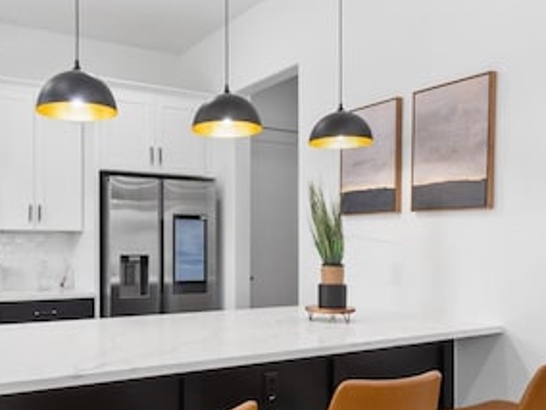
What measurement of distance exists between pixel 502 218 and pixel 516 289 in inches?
13.3

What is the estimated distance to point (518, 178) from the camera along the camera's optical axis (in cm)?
283

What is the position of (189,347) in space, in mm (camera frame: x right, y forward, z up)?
(-314, 1987, -527)

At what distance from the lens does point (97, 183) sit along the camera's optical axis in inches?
173

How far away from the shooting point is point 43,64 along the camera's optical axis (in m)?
4.67

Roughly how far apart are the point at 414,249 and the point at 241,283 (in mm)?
1901

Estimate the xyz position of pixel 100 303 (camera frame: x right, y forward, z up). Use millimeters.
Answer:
(-1388, 4224, -787)

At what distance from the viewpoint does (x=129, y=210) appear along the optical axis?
170 inches

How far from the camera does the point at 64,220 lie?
14.1 ft

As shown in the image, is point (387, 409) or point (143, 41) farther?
point (143, 41)

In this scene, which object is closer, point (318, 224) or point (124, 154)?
point (318, 224)

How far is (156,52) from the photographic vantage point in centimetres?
541

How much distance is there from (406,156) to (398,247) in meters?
0.51

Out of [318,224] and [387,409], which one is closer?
[387,409]

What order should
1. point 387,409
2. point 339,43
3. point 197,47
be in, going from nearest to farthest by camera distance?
point 387,409, point 339,43, point 197,47

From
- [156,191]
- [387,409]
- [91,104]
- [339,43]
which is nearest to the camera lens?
[387,409]

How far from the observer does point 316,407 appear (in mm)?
2386

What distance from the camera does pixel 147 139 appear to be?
15.2 feet

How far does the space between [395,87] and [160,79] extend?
272 centimetres

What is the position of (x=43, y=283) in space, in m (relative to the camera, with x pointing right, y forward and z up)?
(-1.97, 4.44, -0.67)

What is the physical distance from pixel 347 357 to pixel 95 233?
261cm

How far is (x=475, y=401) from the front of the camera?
9.71 feet

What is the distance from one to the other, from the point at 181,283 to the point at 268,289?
122 cm
